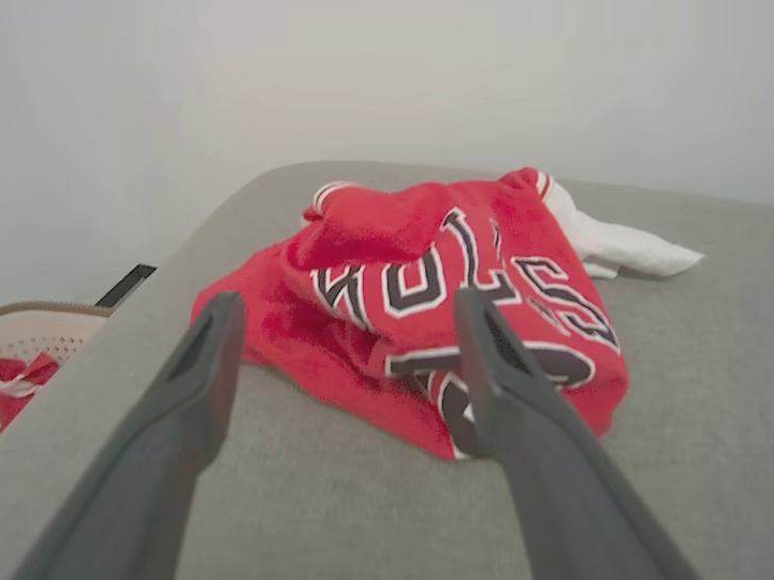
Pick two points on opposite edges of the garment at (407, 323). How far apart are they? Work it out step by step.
True size ≈ 12.8 cm
Edges: (398, 192), (417, 443)
Size in the image = √((417 − 398)² + (443 − 192)²) = 252 px
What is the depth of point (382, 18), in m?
0.624
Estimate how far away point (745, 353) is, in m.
0.286
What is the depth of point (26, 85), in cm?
70.1
